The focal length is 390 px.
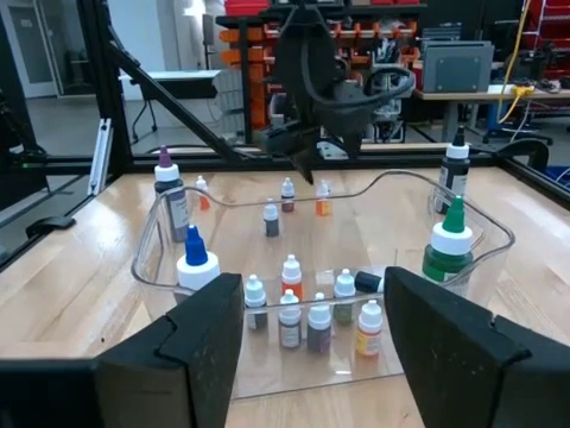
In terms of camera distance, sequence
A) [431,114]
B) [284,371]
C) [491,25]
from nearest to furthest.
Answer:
[284,371] → [431,114] → [491,25]

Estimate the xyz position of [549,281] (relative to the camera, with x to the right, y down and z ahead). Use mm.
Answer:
(266, 68, 390)

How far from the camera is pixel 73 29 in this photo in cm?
425.4

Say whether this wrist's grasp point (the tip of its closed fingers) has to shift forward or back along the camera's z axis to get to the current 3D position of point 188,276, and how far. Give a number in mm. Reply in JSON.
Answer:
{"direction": "forward", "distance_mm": 135}

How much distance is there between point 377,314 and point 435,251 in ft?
0.229

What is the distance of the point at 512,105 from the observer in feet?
6.660

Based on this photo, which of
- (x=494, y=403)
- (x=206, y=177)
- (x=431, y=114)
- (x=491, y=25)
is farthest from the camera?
(x=491, y=25)

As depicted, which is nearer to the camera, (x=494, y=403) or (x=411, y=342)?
(x=494, y=403)

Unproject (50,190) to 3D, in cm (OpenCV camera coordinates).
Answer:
(-176.8, -17.5, 286.9)

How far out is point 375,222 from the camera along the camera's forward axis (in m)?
0.523

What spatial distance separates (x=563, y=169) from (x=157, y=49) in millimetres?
4091

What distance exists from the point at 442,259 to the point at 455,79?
204.4 cm

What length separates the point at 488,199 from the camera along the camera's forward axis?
1.913ft

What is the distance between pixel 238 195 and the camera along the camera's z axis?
629 millimetres

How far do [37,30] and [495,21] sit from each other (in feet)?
14.978

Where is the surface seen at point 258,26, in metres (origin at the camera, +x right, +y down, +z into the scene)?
(-0.176, -1.226, 2.527)

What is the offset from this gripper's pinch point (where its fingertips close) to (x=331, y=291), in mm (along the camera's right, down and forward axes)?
(38, 59, 278)

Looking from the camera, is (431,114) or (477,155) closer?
(477,155)

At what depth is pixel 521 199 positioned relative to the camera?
22.78 inches

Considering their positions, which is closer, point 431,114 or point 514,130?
point 431,114

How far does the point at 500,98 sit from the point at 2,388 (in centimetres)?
231.9

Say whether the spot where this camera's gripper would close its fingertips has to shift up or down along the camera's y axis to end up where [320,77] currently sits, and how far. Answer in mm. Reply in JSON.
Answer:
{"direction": "up", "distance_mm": 156}

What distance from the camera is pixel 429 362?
83 millimetres

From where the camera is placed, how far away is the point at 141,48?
14.358 feet

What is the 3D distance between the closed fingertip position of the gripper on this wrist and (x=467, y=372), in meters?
0.047

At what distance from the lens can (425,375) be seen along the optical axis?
3.31 inches

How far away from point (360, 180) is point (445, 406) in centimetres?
61.3
